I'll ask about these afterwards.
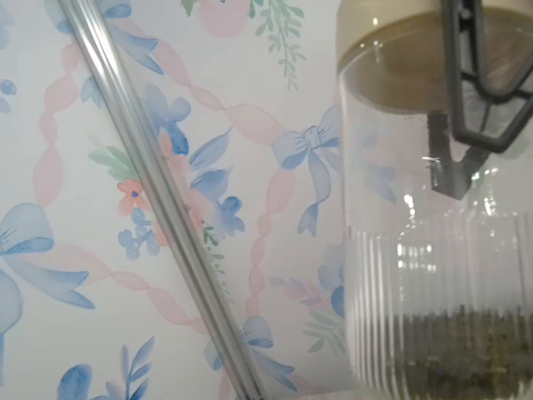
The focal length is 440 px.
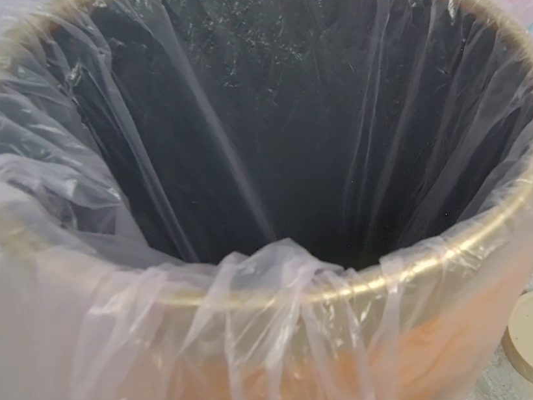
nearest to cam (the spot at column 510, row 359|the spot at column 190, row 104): spot at column 190, row 104
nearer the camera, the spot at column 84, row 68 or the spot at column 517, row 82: spot at column 517, row 82
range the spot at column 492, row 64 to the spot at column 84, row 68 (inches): 7.2
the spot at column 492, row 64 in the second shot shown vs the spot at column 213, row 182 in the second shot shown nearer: spot at column 492, row 64 in the second shot shown
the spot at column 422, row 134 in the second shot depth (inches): 9.9
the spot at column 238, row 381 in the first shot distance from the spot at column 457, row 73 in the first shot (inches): 30.8
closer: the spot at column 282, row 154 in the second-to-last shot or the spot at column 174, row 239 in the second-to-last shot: spot at column 282, row 154 in the second-to-last shot
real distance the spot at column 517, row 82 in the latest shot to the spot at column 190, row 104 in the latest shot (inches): 6.8
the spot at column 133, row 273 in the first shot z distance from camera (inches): 29.2
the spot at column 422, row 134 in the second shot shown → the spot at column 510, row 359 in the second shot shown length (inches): 8.3
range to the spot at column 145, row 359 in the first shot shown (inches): 28.3
